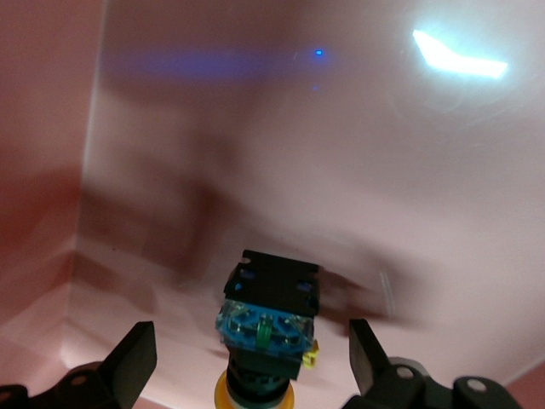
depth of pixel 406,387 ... 4 in
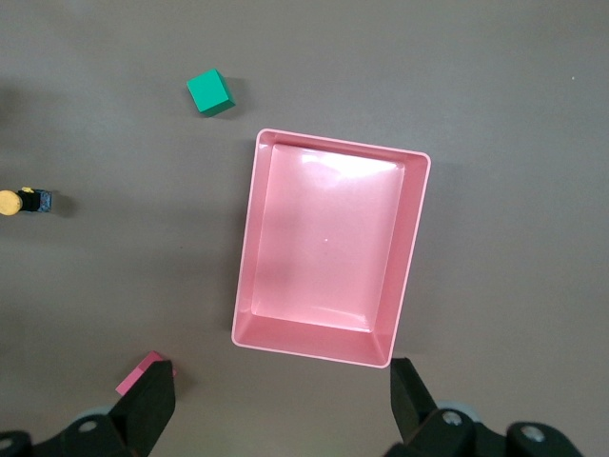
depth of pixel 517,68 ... 22 in
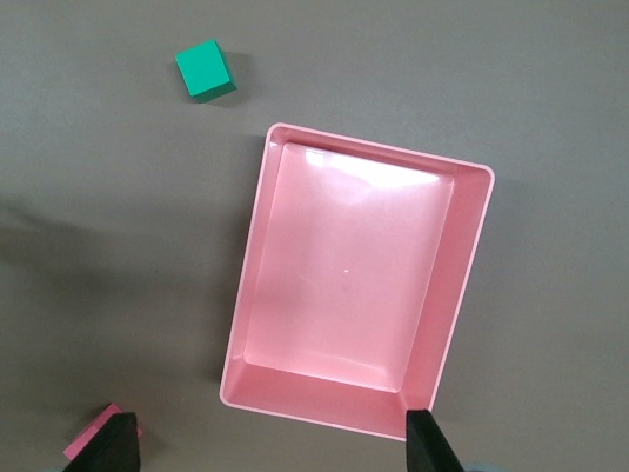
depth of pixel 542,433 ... 24 in
